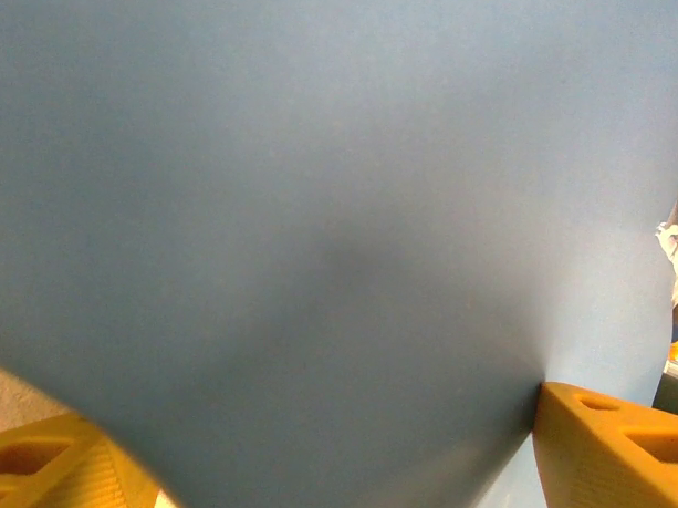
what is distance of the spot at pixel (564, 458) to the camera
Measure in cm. ~7.9 centimetres.
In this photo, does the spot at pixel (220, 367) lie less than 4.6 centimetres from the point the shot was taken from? No.
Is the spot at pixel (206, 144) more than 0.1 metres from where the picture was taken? No.
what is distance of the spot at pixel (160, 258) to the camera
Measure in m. ~0.063 metres.
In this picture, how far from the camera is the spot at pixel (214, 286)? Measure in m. ~0.066 metres.
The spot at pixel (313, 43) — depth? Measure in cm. ~6.3 centimetres.
